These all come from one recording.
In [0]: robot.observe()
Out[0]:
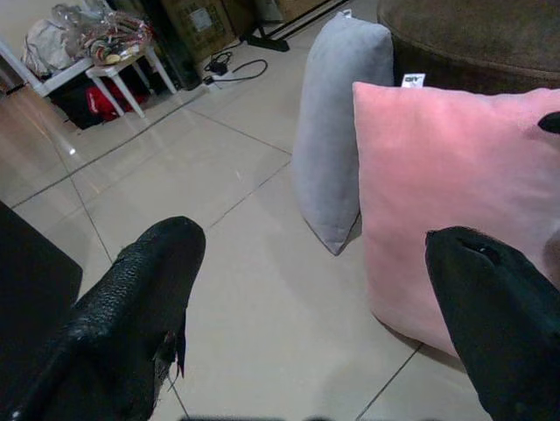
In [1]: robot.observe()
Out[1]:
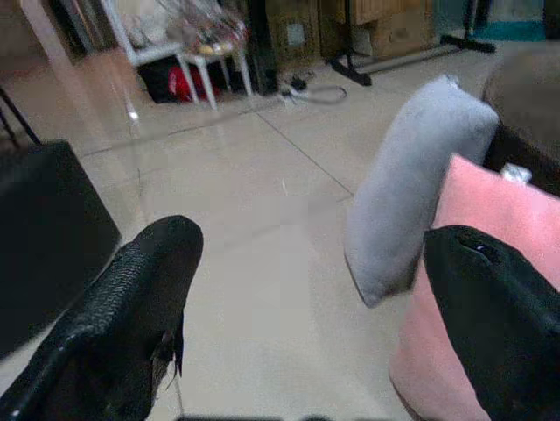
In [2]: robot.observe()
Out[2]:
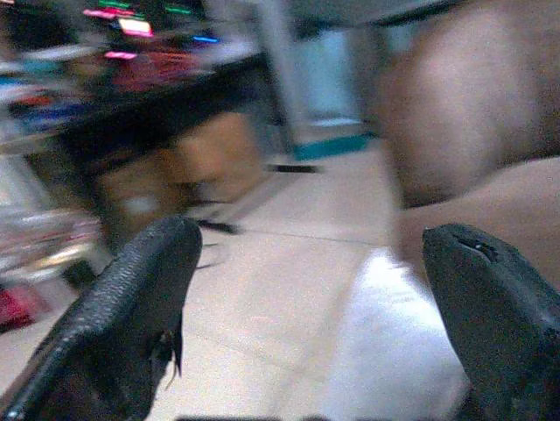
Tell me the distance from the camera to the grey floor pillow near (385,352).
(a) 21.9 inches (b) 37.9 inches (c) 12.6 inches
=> a
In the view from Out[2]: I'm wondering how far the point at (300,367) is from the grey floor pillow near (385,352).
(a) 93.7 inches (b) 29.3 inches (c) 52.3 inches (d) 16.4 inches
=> d
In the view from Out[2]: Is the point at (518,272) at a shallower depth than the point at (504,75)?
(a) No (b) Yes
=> b
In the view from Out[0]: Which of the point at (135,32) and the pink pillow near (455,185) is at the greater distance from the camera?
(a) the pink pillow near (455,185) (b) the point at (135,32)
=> b
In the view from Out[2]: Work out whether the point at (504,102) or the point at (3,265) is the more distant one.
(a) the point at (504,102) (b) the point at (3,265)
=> b
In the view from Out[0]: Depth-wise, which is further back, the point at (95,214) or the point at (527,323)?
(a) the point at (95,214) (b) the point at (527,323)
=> a
